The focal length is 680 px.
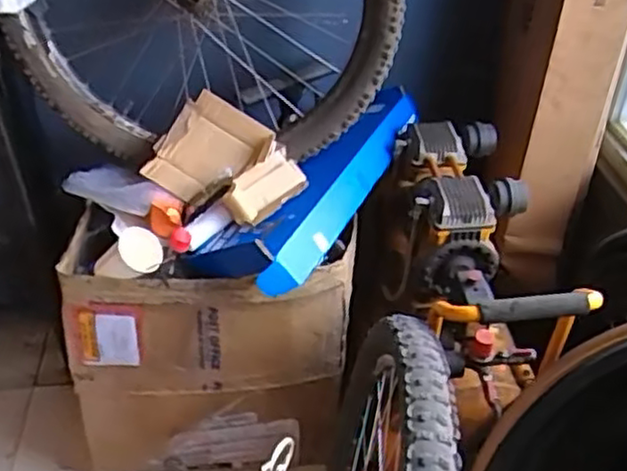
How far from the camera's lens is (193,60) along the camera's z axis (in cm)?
111.9

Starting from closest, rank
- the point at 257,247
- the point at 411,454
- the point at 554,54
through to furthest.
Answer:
the point at 411,454 → the point at 257,247 → the point at 554,54

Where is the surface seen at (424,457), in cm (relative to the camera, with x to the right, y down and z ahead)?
(10.8, 21.3, 67.5)

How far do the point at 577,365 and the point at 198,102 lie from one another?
708 mm

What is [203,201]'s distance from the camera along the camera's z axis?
1081 millimetres

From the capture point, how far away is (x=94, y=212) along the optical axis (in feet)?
3.754

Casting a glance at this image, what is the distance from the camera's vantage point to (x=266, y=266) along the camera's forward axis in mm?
974

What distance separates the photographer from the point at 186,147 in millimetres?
1141

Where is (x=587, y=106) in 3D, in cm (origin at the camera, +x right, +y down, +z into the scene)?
(46.6, -21.8, 112.6)

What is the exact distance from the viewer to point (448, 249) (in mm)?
1074

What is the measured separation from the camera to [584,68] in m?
1.093

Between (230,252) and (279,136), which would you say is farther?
(279,136)

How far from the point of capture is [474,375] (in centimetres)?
106.9

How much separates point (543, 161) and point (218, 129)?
57.9cm

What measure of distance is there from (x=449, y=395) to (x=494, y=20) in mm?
833

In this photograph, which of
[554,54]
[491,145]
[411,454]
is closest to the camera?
[411,454]

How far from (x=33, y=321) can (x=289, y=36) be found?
2.845ft

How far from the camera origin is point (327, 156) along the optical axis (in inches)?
45.64

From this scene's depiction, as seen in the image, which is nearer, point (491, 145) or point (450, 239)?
point (450, 239)

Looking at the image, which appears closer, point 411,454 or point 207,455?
point 411,454

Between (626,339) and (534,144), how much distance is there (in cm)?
44.1

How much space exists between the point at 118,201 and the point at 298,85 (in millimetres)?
349

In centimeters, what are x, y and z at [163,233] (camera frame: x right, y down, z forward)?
(-22.8, -0.5, 106.2)
